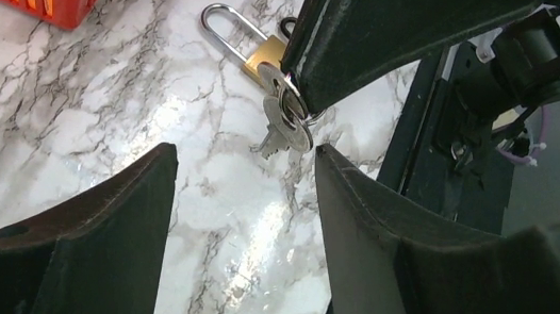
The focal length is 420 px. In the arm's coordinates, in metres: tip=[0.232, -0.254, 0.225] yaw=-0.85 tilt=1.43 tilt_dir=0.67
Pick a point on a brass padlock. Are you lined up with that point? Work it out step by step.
Brass padlock: at (270, 51)
Where the gripper would land if lowered straight down: (244, 154)
Gap right in the picture ≈ 0.087 m
Gap up in the picture ≈ 0.206 m
Picture right, in the arm's axes = (cos(yaw), sin(yaw)) = (cos(-0.85), sin(-0.85)) = (0.660, -0.751)
Picture up, in the arm's axes = (-sin(yaw), cos(yaw)) = (0.751, 0.660)
Move = gap right × picture right + gap up × picture up = 0.087 × (0.660, -0.751) + 0.206 × (0.751, 0.660) = (0.212, 0.071) m
Goal = tip + move = (0.232, -0.254) + (0.212, 0.071) = (0.444, -0.183) m
Length of the move = √(0.212² + 0.071²) = 0.224 m
Lined up (within 0.02 m)? 0.224 ≥ 0.02, so no
